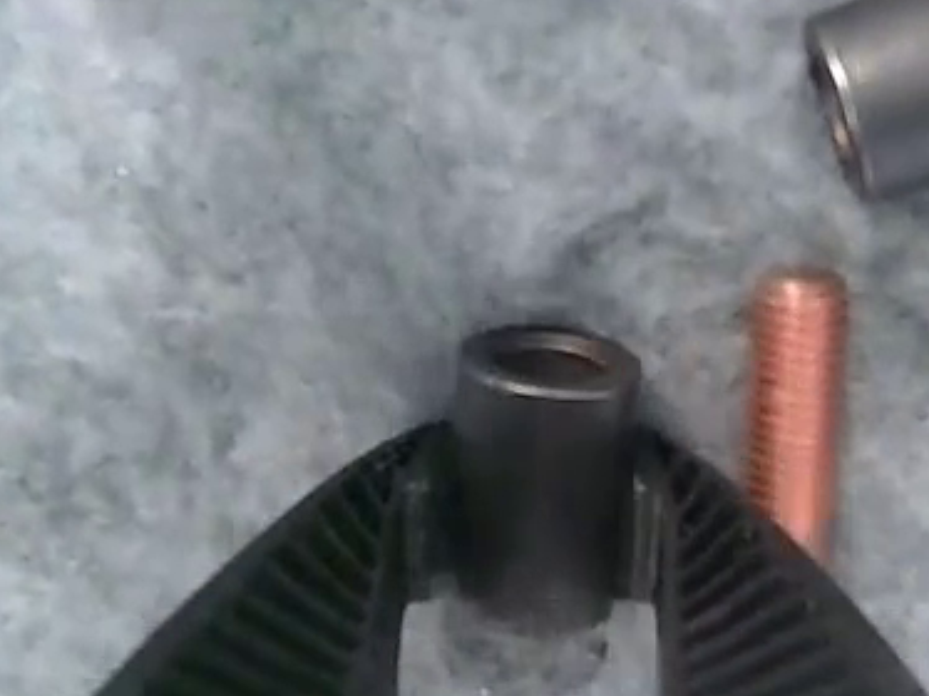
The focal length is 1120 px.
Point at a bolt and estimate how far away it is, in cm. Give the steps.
Location: (793, 433)
Endpoints: (747, 417), (844, 419)
Span in pixels = √((844 - 747)² + (419 - 417)²) = 97 px
Actual span ≈ 1.0 cm
Depth = focal length · actual span / span in pixels = 1120 · 1.0 / 97 = 11.5 cm
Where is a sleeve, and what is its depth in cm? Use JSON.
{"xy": [545, 416], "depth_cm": 10.7}
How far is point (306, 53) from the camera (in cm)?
11.5
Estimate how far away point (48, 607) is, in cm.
13.8
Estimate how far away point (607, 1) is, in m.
0.112
